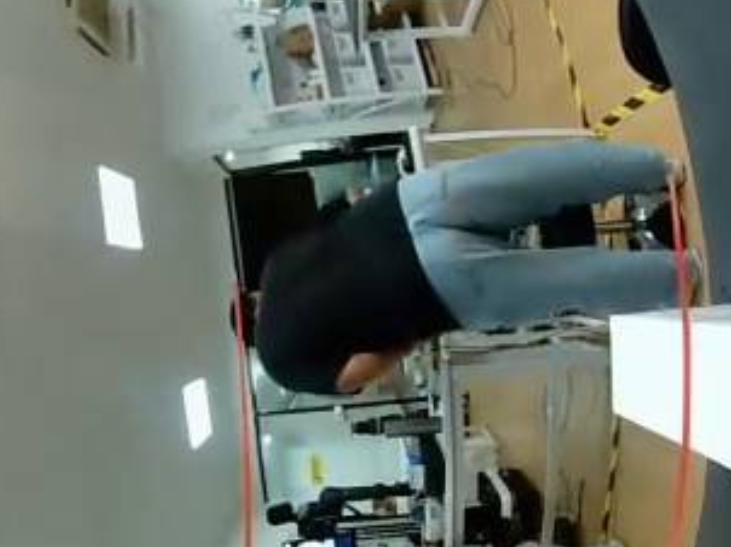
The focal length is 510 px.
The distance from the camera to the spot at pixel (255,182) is seven feet.
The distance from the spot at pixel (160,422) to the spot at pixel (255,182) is eight feet.
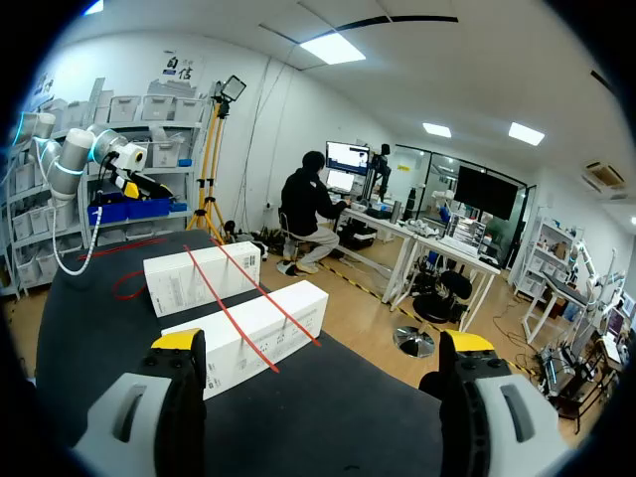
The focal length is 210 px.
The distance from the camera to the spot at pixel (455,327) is five feet.
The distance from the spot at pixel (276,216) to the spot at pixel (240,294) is nine feet.
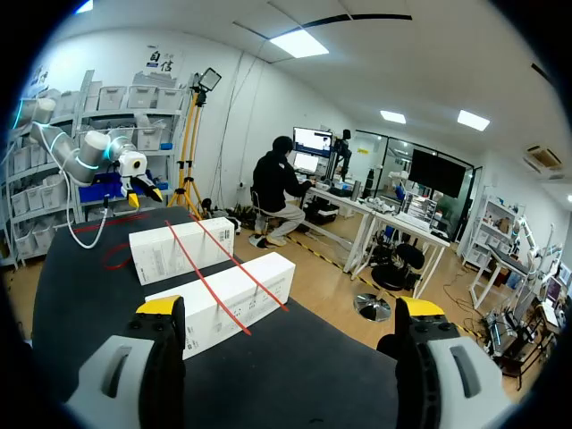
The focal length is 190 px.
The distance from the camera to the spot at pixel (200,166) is eight feet.
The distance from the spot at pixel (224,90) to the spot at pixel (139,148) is five feet.
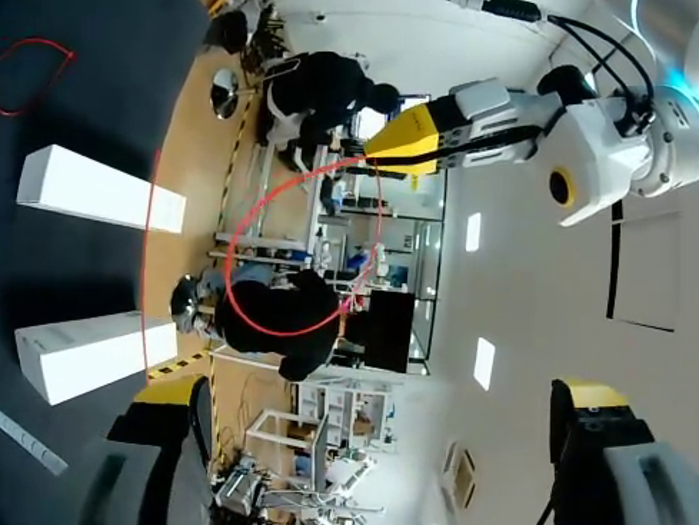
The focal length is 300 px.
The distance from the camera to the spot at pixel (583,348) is five feet.
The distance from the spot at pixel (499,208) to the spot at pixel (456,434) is eleven feet.
